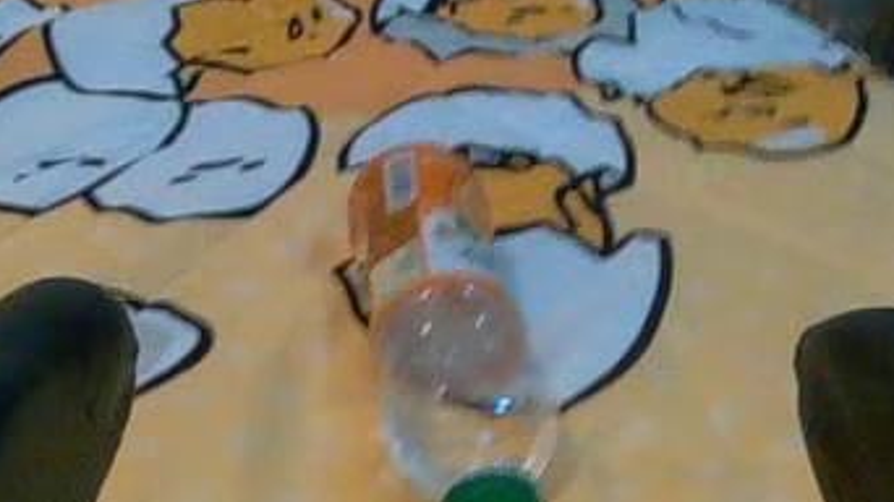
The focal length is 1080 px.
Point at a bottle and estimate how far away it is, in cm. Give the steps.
Position in the image: (463, 409)
Endpoints: (382, 391), (529, 343)
Size in the image = sqrt((529 - 382)^2 + (391 - 343)^2) = 155 px
Physical size ≈ 5.3 cm
Distance = focal length * physical size / size in the image = 1080 * 5.3 / 155 = 36.9 cm
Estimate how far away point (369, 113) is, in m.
0.562
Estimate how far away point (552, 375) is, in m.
0.380
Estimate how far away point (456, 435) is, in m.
0.346
